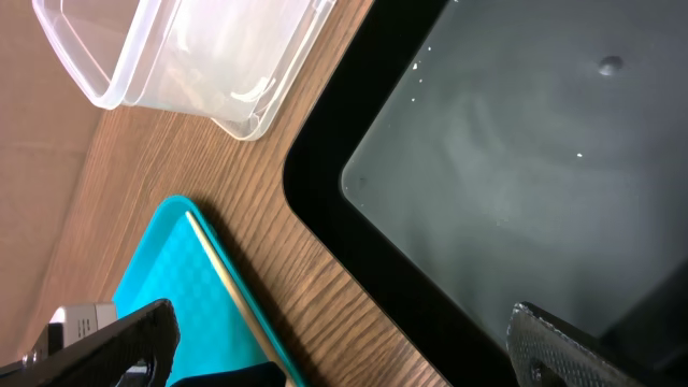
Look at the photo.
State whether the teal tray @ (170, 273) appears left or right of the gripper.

left

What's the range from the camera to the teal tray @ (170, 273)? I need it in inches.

12.8 inches

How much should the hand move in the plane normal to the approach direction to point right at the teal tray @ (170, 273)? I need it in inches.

6.3 inches left; 5.2 inches down

